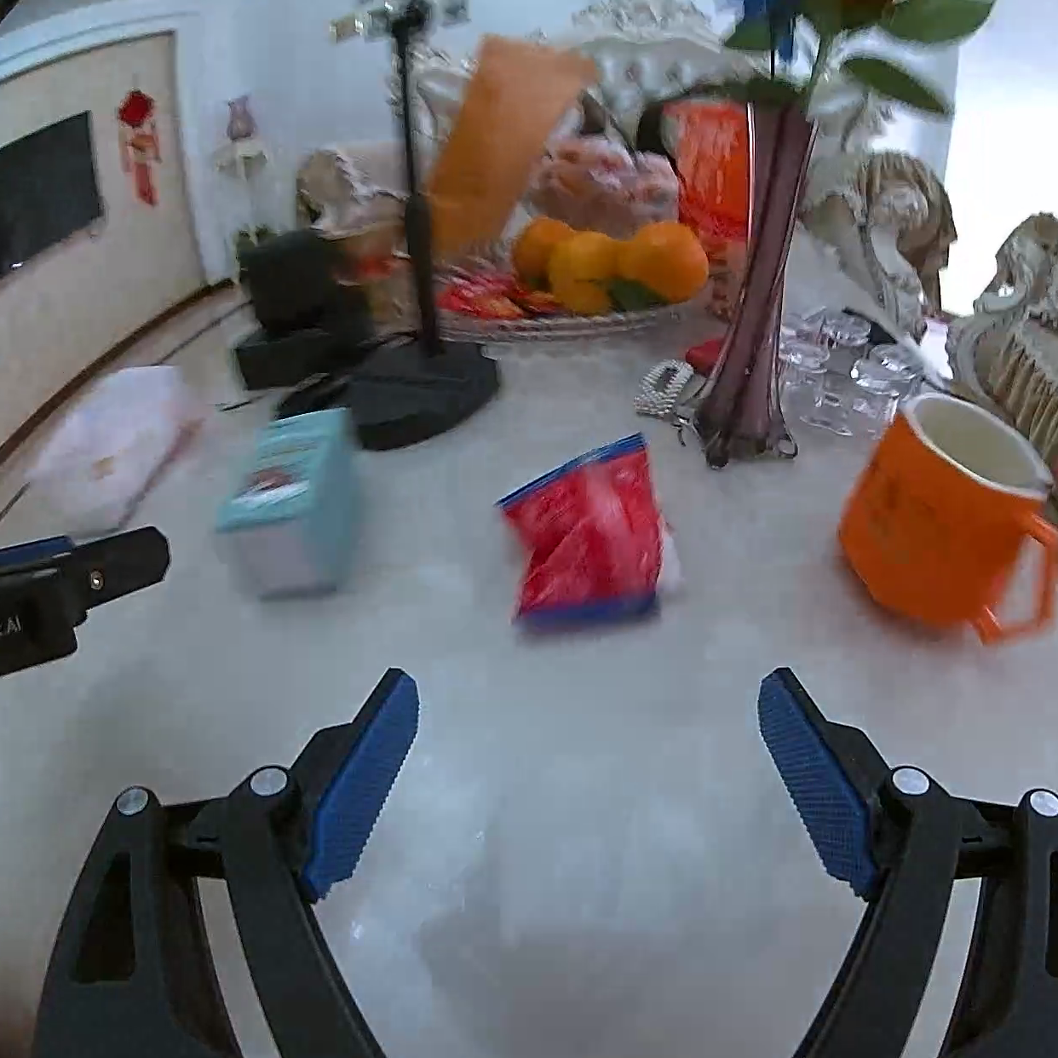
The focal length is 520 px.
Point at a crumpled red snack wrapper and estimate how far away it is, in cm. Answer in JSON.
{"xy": [595, 532], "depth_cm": 20.6}
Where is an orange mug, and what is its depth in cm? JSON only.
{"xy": [945, 520], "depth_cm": 16.9}
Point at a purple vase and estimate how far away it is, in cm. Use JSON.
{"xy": [753, 319], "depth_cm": 26.1}
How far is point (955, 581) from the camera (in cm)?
17.7
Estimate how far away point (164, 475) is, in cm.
28.8
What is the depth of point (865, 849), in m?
0.060
